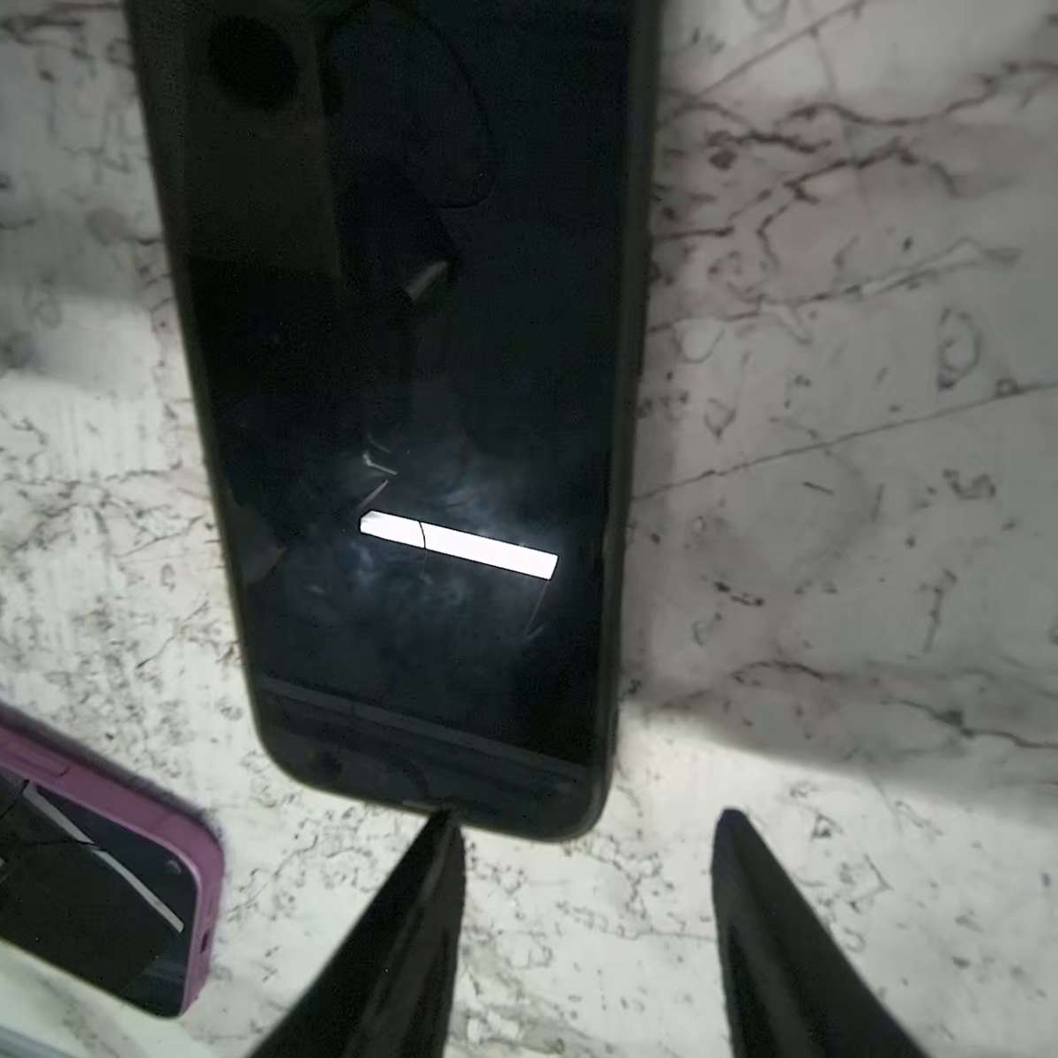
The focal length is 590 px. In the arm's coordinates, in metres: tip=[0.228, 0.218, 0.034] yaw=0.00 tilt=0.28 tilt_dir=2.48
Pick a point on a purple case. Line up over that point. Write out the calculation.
Purple case: pixel (198, 871)
Where the gripper would land: (601, 781)
Offset right in the picture ≈ -0.101 m
Offset up in the picture ≈ -0.046 m
Picture right, in the arm's axes = (cos(yaw), sin(yaw)) = (cos(0.00), sin(0.00)) = (1.000, 0.000)
Picture up, in the arm's axes = (-sin(yaw), cos(yaw)) = (0.000, 1.000)
Move = offset right * picture right + offset up * picture up = -0.101 * (1.000, 0.000) + (-0.046) * (0.000, 1.000) = (-0.101, -0.046) m
Goal = tip + move = (0.228, 0.218) + (-0.101, -0.046) = (0.127, 0.172) m
Length of the move = sqrt((-0.101)^2 + (-0.046)^2) = 0.111 m
Lined up before moving (within 0.02 m)? 0.111 >= 0.02, so no
